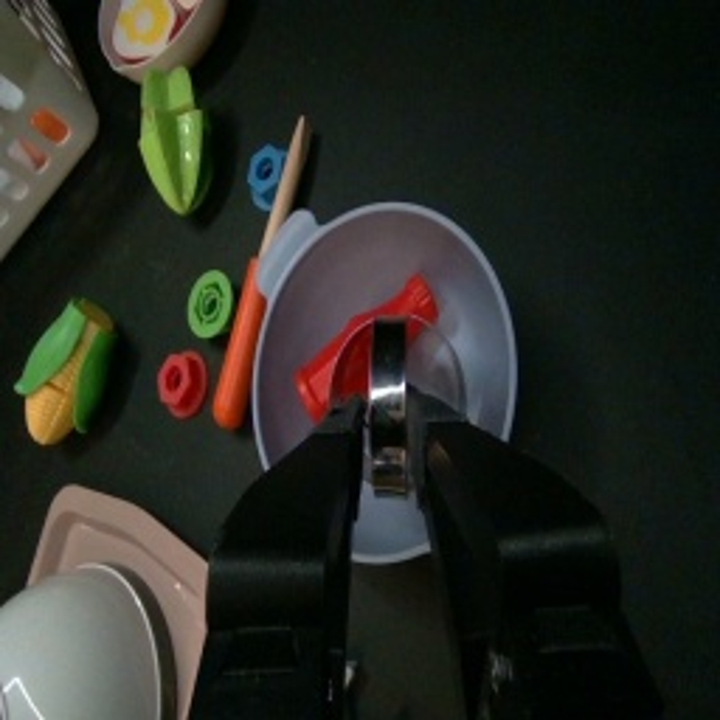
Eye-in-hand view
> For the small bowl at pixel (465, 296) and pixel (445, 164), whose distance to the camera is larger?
Pixel (445, 164)
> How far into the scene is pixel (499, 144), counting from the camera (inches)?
9.8 in
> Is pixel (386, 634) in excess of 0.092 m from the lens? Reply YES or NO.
YES
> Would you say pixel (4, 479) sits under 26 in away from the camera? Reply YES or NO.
YES
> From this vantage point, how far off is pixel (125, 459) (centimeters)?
30.3 cm
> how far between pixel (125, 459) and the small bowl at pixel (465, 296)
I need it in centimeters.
24.5 cm
